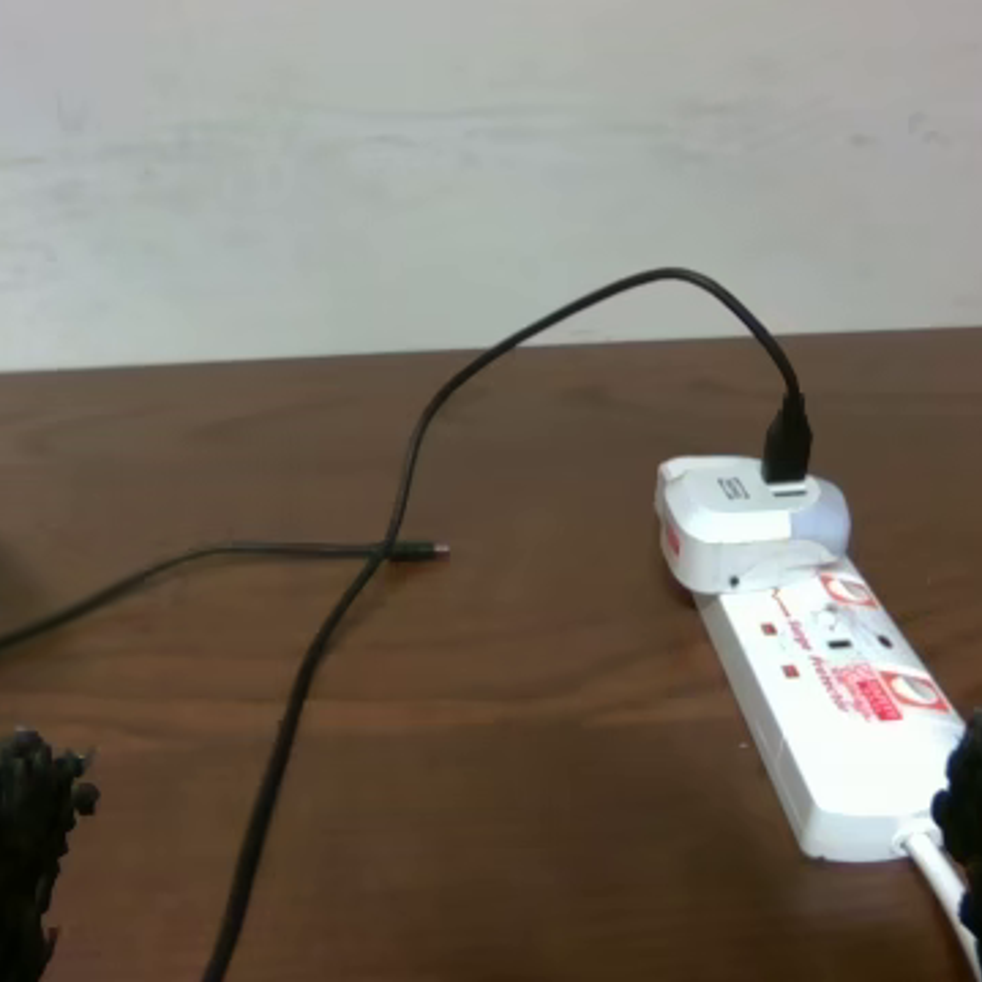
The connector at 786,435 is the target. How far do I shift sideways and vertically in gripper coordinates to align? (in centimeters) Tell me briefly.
The gripper should go 12 centimeters right and 5 centimeters down.

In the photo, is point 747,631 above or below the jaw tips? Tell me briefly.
Point 747,631 appears above the jaw tips in the photo.

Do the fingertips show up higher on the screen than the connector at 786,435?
No.

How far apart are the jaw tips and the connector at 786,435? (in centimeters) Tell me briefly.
Distance is 28 centimeters.

